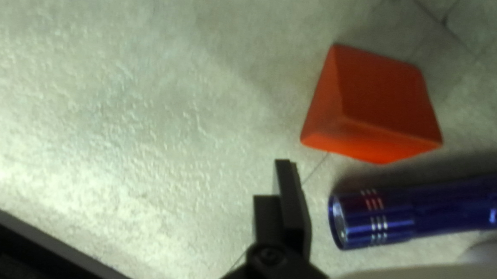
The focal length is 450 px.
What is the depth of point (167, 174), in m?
0.19
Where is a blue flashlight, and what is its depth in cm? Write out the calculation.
Location: (435, 209)
Opposite edges: (432, 182), (440, 234)
Span in the image = √((440 - 432)² + (234 - 182)²) = 53 px
True span ≈ 2.2 cm
Depth = focal length × true span / span in the image = 450 × 2.2 / 53 = 18.7 cm
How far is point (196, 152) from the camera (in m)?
0.19
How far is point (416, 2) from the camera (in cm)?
17.6
